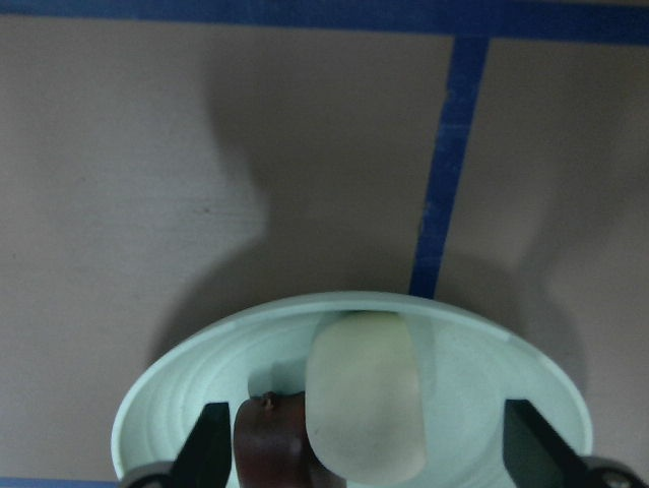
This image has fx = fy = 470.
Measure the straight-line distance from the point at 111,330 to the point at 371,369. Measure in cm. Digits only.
10.9
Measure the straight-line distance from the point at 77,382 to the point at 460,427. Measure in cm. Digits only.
17.6
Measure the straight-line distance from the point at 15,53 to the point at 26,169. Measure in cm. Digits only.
3.7
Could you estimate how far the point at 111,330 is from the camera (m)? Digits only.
0.192
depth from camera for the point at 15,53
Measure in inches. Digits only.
5.2
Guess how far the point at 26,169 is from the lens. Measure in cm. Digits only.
15.3
